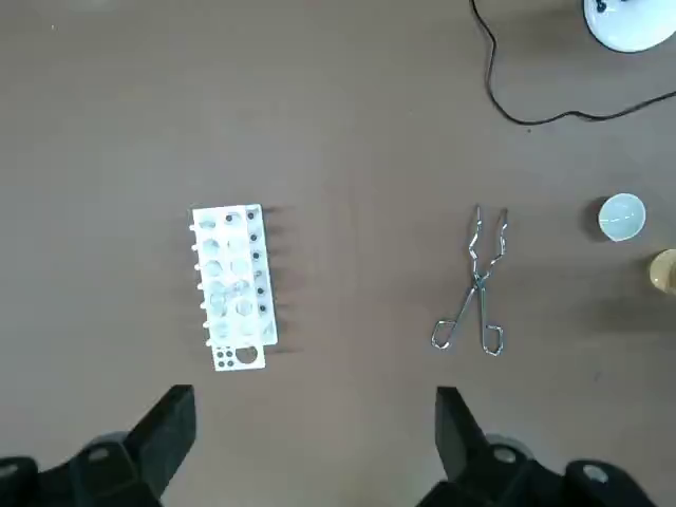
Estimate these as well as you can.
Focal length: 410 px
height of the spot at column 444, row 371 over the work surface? It's 0.0 cm up.
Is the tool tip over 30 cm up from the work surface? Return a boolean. true
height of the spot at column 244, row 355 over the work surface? It's 8.7 cm up.
